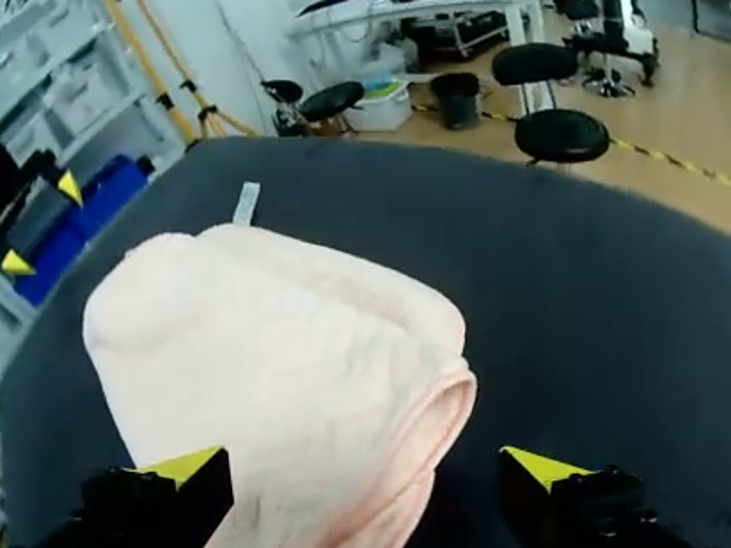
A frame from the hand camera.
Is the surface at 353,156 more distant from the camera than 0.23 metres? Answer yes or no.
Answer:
Yes
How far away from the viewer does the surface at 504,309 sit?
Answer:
About 21.1 centimetres
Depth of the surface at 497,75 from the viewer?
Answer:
About 100.7 centimetres
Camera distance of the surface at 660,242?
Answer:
About 19.6 centimetres
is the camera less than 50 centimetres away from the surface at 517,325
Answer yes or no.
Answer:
Yes
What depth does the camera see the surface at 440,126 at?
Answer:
About 191.5 centimetres
